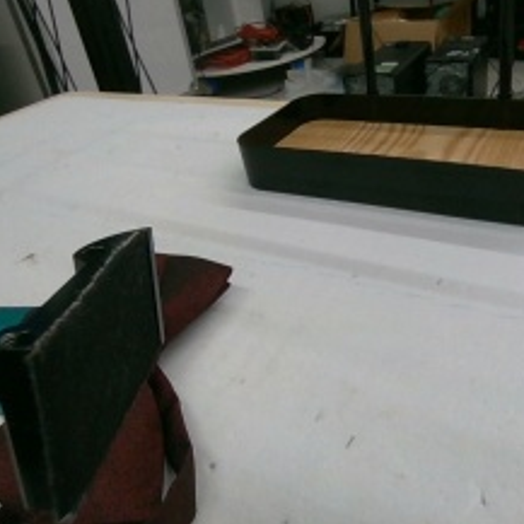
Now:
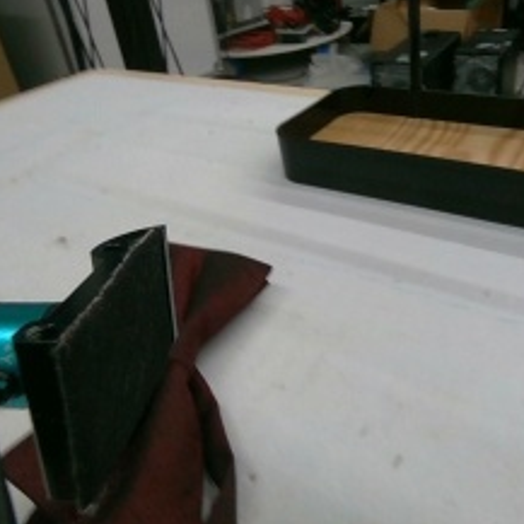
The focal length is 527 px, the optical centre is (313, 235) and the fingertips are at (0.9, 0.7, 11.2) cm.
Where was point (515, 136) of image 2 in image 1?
[469, 134]
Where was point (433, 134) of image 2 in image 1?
[391, 136]
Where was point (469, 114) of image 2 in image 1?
[425, 116]
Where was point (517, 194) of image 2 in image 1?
[469, 187]
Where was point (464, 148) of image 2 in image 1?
[420, 147]
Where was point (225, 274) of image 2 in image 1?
[186, 277]
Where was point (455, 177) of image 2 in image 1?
[410, 175]
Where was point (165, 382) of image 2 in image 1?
[139, 384]
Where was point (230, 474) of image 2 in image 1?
[189, 462]
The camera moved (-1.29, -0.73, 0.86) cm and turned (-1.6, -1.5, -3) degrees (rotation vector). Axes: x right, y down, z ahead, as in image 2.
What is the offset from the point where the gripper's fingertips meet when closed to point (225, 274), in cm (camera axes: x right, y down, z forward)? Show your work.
Same point in image 1: (186, 277)
Lens distortion: small
Without the rotation = (186, 277) rotated by (1.6, 1.5, 3) degrees = (199, 256)
Disparity in x = 199 - 225 = -26 px
Pixels from centre = 199 - 313 = -114 px
Depth = (focal length · move right - pixels from centre · move ahead) / disparity = (527 · (-1.29) - (-114) · 0.86) / (-26) = (-679.83 - (-98.04)) / (-26) = -581.79 / (-26) = 22.4 cm
Right of the camera = (x - centre x) · depth / focal length = (225 - 313) · 22.4 / 527 = -3.7 cm
Down from the camera = (y - centre y) · depth / focal length = (274 - 235) · 22.4 / 527 = 1.7 cm
Offset = (right, down, depth) - fingertips = (-3.7, 1.7, 22.4) - (0.9, 0.7, 11.2) = (-4.6, 1.0, 11.2) cm
Between the fingers? no
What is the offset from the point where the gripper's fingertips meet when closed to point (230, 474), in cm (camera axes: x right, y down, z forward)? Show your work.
Same point in image 1: (189, 462)
Lens distortion: small
Without the rotation = (189, 462) rotated by (1.6, 1.5, 3) degrees = (194, 437)
Disparity in y = 437 - 474 = -37 px
Pixels from centre = 437 - 235 = 202 px
Depth = (focal length · move down - pixels from centre · move ahead) / disparity = (527 · (-0.73) - 202 · 0.86) / (-37) = (-384.71 - 173.72) / (-37) = -558.43 / (-37) = 15.1 cm
Right of the camera = (x - centre x) · depth / focal length = (230 - 313) · 15.1 / 527 = -2.4 cm
Down from the camera = (y - centre y) · depth / focal length = (474 - 235) · 15.1 / 527 = 6.8 cm
Offset = (right, down, depth) - fingertips = (-2.4, 6.8, 15.1) - (0.9, 0.7, 11.2) = (-3.3, 6.1, 3.9) cm
Between the fingers? no
